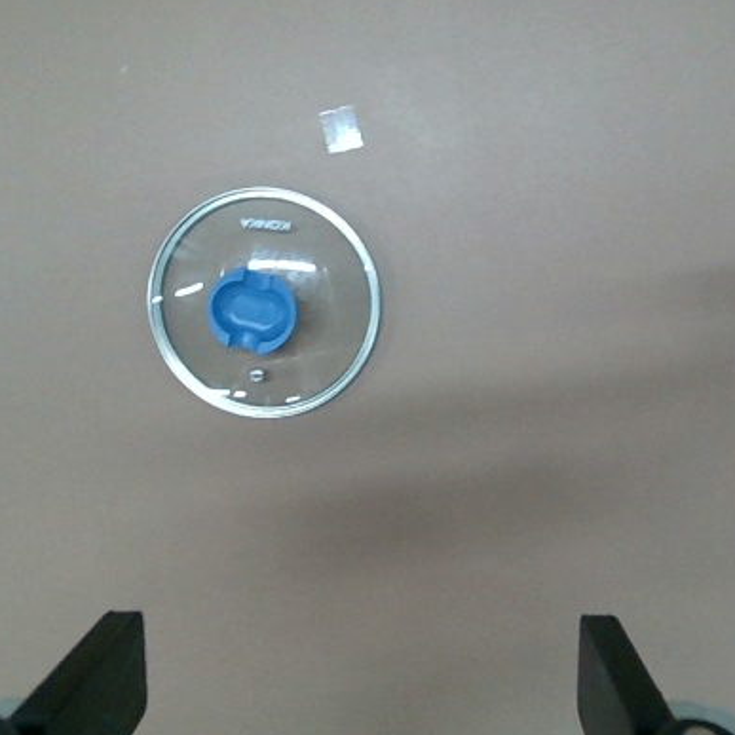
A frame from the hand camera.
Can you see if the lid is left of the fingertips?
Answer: Yes
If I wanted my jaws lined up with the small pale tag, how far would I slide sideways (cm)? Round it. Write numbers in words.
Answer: Left by four centimetres
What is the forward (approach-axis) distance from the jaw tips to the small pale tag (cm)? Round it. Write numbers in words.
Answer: Thirty-nine centimetres
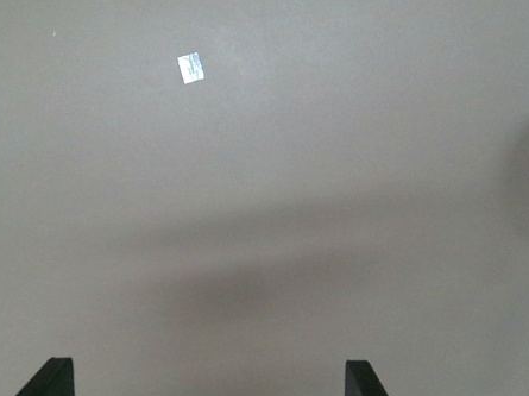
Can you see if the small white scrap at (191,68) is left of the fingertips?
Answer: Yes
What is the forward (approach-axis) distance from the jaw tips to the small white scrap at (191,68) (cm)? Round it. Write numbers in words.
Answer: Thirty-eight centimetres
